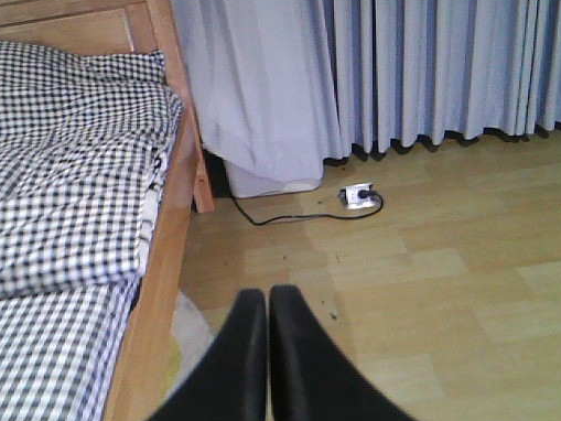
From the look of it, the surface at (x=290, y=86) is 1.79 m from the camera.
In camera coordinates, the surface at (x=524, y=419) has a depth of 1.14 m.
The z-distance from the camera to the surface at (x=504, y=184) is 1.86 m.
The distance between the lens and the surface at (x=233, y=252) is 1.72 m.
The surface at (x=420, y=241) has a depth from the camera of 1.66 m.
The camera is separated from the surface at (x=392, y=231) by 1.71 m.
